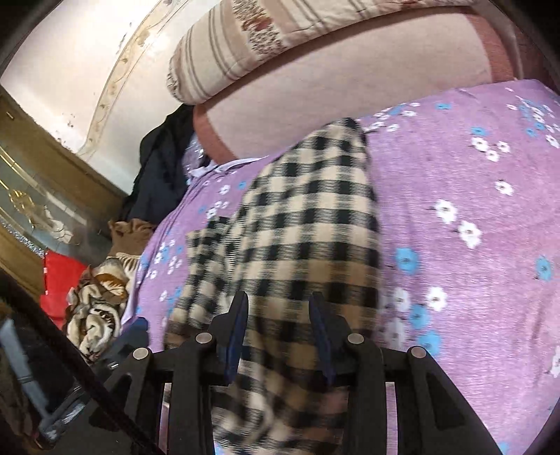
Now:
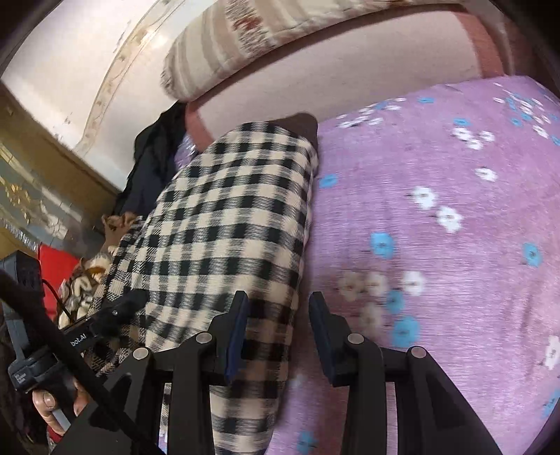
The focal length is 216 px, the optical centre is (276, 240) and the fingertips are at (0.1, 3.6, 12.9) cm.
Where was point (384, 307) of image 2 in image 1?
[408, 322]
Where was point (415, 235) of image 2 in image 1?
[438, 250]
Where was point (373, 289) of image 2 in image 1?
[399, 304]
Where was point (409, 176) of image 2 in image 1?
[431, 189]
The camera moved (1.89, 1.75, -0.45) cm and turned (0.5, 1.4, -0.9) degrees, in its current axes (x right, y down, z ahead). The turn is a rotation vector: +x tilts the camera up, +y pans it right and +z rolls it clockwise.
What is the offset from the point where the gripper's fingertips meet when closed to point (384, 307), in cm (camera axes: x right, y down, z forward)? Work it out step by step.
Same point in image 1: (408, 322)
Lens distortion: too large to triangulate
Depth ≈ 15.3 cm
Right of the camera ≈ 8.7 cm
Down from the camera ≈ 5.4 cm
From the fingertips = (right, down, depth) − fingertips = (8.7, 5.4, 15.3) − (0.1, 3.6, 12.9) = (8.6, 1.8, 2.4) cm
Is that point where the fingertips would close? no
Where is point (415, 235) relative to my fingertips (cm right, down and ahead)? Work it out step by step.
Same point in image 1: (438, 250)
Lens distortion: too large to triangulate
Depth ≈ 16.3 cm
Right of the camera ≈ 12.3 cm
Down from the camera ≈ -0.5 cm
From the fingertips = (right, down, depth) − fingertips = (12.3, -0.5, 16.3) − (0.1, 3.6, 12.9) = (12.2, -4.1, 3.4) cm
Is that point where the fingertips would close? no
